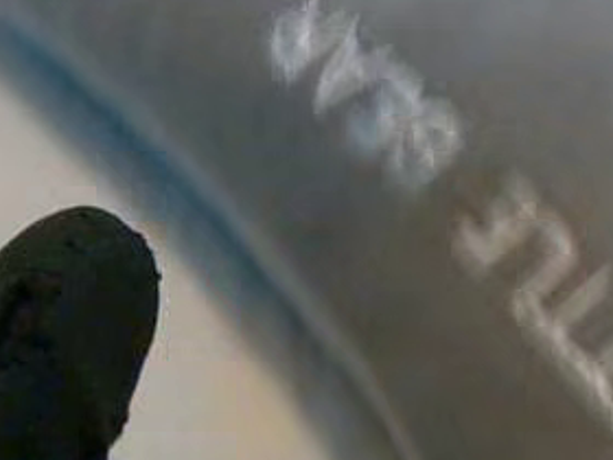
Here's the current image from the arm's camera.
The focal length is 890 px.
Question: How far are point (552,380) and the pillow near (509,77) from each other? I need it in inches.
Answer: 3.1 in

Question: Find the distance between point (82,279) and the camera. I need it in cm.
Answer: 8.7 cm

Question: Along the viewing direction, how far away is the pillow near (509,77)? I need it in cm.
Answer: 23.2 cm

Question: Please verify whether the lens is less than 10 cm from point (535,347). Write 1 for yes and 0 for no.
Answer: 0

